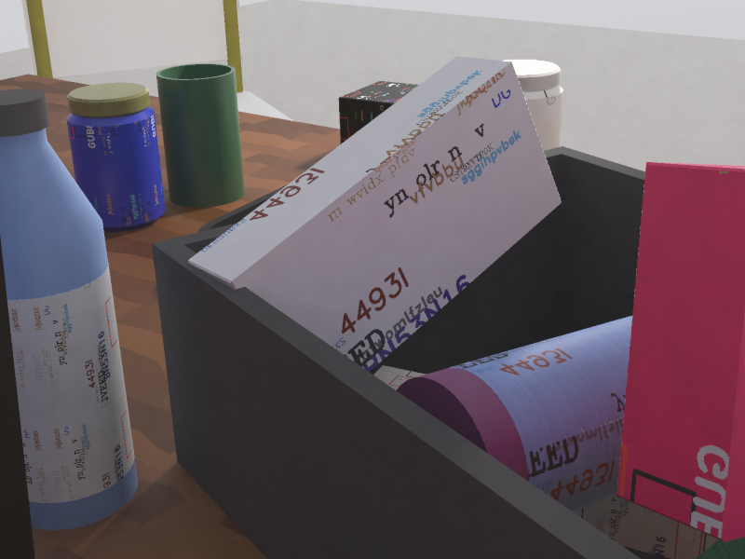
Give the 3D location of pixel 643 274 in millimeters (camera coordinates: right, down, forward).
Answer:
(77, -1, 298)

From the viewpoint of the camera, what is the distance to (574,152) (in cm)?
60.9

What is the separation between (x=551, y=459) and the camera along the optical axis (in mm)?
366

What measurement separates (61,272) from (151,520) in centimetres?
12.9

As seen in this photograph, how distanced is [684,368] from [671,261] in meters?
0.030

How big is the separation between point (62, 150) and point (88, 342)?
2.210 ft

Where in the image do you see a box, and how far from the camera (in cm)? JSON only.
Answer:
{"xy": [397, 213], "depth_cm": 47.9}

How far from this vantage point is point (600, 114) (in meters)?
3.769

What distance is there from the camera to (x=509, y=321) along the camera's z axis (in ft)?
2.055

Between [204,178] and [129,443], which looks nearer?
[129,443]

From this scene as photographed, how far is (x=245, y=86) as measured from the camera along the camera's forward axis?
4348 millimetres

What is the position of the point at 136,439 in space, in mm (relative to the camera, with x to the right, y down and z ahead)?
(-126, 85, 558)

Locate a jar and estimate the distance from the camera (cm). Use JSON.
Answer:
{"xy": [116, 154], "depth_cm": 82.5}

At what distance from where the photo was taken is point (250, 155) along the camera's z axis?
105.1 centimetres

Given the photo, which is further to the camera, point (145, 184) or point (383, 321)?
point (145, 184)

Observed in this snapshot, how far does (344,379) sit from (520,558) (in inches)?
3.75

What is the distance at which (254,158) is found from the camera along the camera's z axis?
103.8cm

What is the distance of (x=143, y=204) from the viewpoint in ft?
2.788

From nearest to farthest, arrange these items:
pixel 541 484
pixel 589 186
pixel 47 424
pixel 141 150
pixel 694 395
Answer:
pixel 694 395 → pixel 541 484 → pixel 47 424 → pixel 589 186 → pixel 141 150
